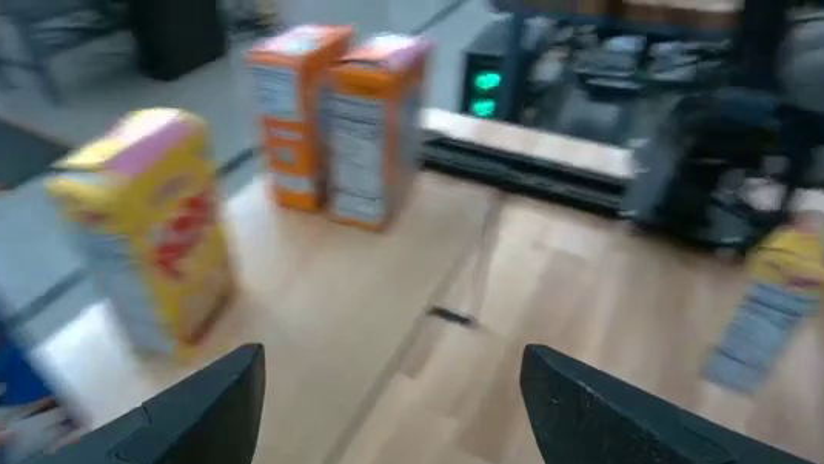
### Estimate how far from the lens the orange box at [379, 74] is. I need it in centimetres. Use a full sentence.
The camera is separated from the orange box at [379, 74] by 29.8 cm.

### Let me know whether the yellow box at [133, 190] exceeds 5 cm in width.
yes

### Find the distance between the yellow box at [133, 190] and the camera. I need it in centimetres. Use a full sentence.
Seen from the camera, the yellow box at [133, 190] lies at a depth of 22.4 cm.

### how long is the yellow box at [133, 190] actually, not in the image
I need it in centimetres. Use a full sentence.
Along its longest axis, the yellow box at [133, 190] measures 12.4 cm.

